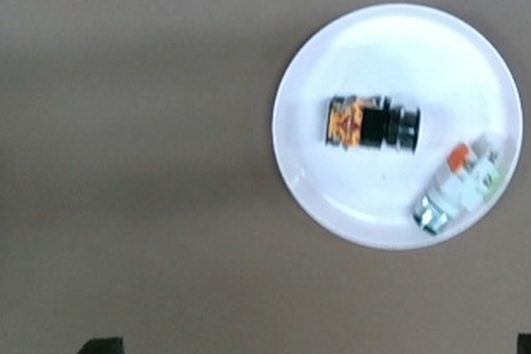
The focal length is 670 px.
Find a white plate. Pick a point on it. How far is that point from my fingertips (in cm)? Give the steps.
Where the fingertips would meet: at (320, 347), depth ≈ 16.4 cm
White plate: at (416, 55), depth ≈ 49.7 cm
Ahead = object depth - fingertip depth = 49.7 - 16.4 = 33.3 cm
Right of the fingertips ≈ 5.0 cm
Down from the fingertips ≈ -9.7 cm
Total distance = √(ahead² + right² + down²) = √(33.3² + 5.0² + (-9.7)²) = 35.0 cm
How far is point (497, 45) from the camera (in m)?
0.498
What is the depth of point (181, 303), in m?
0.538
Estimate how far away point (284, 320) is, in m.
0.541
